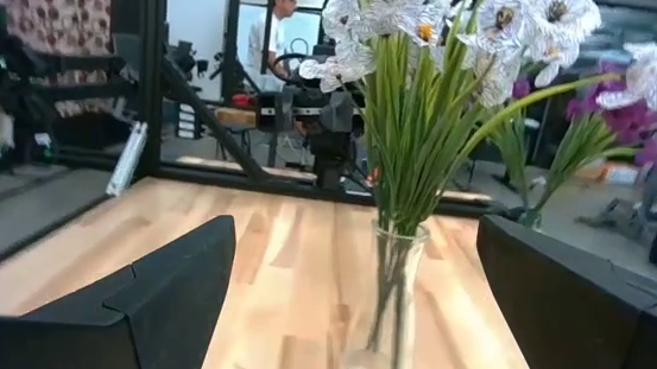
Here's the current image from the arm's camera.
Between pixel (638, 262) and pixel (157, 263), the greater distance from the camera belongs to pixel (638, 262).
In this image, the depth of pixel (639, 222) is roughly 131.6 in.
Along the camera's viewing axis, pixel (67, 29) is 128.1 in out.
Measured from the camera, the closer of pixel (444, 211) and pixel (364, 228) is pixel (364, 228).
